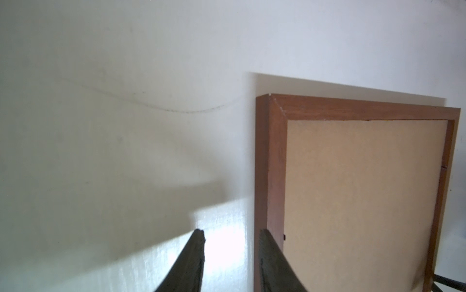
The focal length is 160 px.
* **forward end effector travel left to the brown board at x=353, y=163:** 7 centimeters
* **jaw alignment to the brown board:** 12 centimeters to the right, then 0 centimeters up
